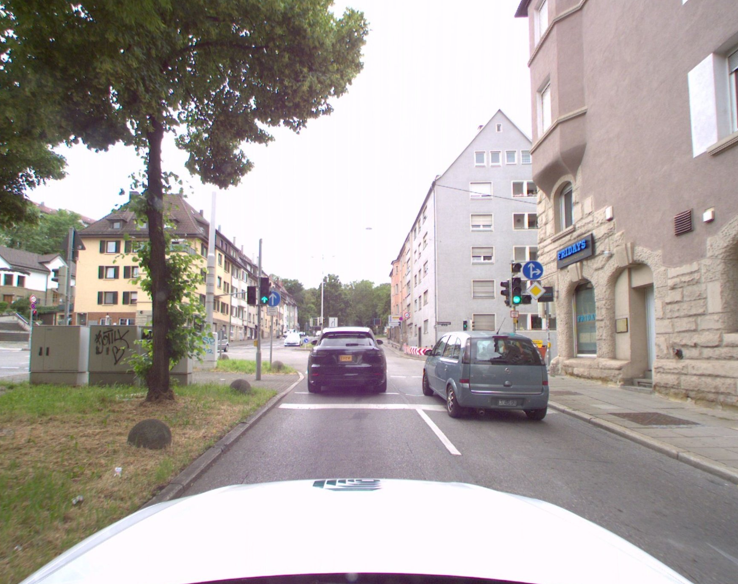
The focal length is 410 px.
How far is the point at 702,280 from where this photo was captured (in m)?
8.57

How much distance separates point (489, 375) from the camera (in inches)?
275

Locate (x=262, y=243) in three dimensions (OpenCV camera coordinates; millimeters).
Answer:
(-3383, -1481, 12825)

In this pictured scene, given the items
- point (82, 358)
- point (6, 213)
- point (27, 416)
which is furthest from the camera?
point (82, 358)

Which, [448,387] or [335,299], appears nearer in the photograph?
[448,387]

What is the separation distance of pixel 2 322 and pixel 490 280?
154 ft

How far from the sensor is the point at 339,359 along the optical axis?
9.39 m

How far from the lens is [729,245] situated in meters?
8.07

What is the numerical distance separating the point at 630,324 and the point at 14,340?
45716 millimetres

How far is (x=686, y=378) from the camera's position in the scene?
861 centimetres

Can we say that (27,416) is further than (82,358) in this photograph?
No

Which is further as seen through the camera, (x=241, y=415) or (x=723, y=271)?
(x=723, y=271)

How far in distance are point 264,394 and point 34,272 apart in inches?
2611

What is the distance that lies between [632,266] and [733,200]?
311 cm

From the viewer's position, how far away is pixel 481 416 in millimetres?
7208

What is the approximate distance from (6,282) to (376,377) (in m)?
70.4

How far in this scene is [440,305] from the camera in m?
33.6

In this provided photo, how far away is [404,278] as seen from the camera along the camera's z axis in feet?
182

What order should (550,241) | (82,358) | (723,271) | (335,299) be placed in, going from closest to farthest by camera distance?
1. (723,271)
2. (82,358)
3. (550,241)
4. (335,299)

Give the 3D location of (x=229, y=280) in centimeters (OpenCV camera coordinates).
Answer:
(-2055, -162, 5904)

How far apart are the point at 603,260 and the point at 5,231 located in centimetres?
1341

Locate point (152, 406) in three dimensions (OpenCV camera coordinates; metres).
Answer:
(-3.55, 1.84, 6.35)

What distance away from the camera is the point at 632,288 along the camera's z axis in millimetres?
10898
